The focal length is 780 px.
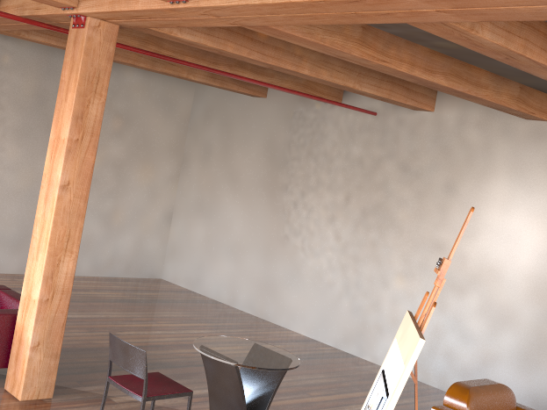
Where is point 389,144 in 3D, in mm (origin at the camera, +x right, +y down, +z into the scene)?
(1454, -767, 9856)

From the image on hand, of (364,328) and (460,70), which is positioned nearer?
(460,70)

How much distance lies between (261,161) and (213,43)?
462 centimetres

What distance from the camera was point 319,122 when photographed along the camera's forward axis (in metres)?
10.7

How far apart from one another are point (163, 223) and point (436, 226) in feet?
16.6

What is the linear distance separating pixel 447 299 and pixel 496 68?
3.04 m

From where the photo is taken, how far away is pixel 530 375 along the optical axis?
8378mm

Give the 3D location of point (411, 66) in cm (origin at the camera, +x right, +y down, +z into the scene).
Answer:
(116, -117, 657)

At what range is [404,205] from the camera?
31.6 feet

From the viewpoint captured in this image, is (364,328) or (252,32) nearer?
(252,32)

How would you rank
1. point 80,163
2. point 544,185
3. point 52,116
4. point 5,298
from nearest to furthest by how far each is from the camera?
point 80,163, point 5,298, point 544,185, point 52,116

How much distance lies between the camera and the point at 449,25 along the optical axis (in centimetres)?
440

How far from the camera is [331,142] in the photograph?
10.5 metres

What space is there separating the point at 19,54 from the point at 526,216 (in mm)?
6875

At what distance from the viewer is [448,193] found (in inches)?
363

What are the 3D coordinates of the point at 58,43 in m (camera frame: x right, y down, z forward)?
(-2.56, -1.91, 9.00)

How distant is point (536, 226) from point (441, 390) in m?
2.14

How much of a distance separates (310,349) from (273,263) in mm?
1650

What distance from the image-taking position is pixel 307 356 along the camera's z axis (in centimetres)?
949

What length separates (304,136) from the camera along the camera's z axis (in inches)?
429

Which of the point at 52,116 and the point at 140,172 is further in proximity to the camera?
the point at 140,172

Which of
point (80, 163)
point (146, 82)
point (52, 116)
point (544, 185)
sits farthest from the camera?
point (146, 82)

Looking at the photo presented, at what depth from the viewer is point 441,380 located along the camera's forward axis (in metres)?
9.10
